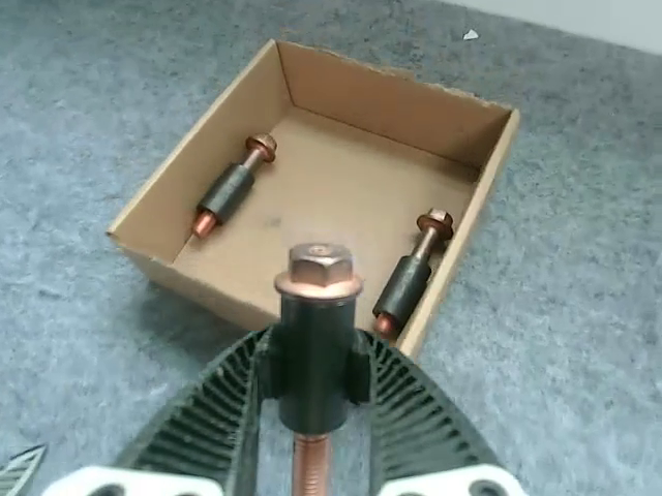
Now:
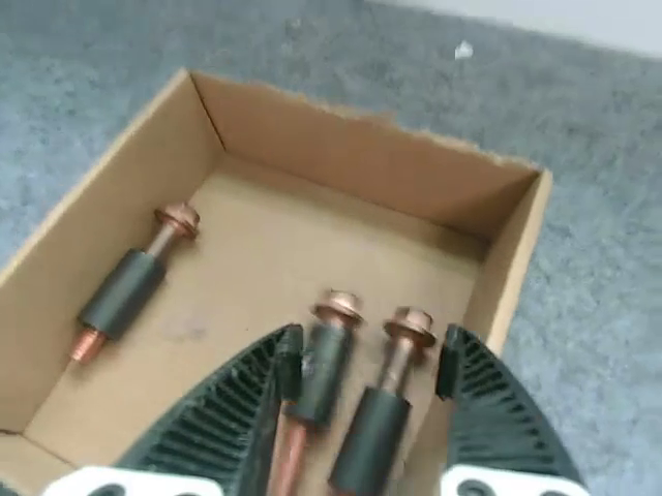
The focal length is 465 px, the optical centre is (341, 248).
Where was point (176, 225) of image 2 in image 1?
[262, 149]
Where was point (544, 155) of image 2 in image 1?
[526, 113]
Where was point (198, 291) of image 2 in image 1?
[275, 197]
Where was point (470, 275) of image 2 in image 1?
[464, 190]
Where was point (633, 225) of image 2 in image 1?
[585, 162]
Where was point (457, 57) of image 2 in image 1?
[465, 39]
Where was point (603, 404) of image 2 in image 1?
[550, 273]
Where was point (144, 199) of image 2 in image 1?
[241, 131]
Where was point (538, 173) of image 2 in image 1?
[510, 111]
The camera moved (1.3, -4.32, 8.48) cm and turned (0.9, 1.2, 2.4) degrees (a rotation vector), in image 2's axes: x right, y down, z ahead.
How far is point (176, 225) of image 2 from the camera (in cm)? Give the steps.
In image 1: (262, 149)
Lens distortion: small
With the camera's turn undone = (262, 149) rotated by (-0.9, -1.2, -2.4) degrees = (248, 160)
Disparity in x = 248 - 176 = 72 px
Pixels from centre = 248 - 341 = -93 px
Depth = (focal length * move right - pixels from centre * move ahead) / disparity = (465 * 1.3 - (-93) * 8.48) / 72 = (604.5 - (-788.64)) / 72 = 1393.14 / 72 = 19.3 cm
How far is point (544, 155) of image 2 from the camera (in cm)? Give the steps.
In image 1: (526, 113)
Lens distortion: small
With the camera's turn undone = (526, 113) rotated by (-0.9, -1.2, -2.4) degrees = (508, 115)
Disparity in y = 115 - 155 = -40 px
Pixels from centre = 115 - 248 = -133 px
Depth = (focal length * move down - pixels from centre * move ahead) / disparity = (465 * (-4.32) - (-133) * 8.48) / (-40) = (-2008.8 - (-1127.84)) / (-40) = -880.96 / (-40) = 22.0 cm
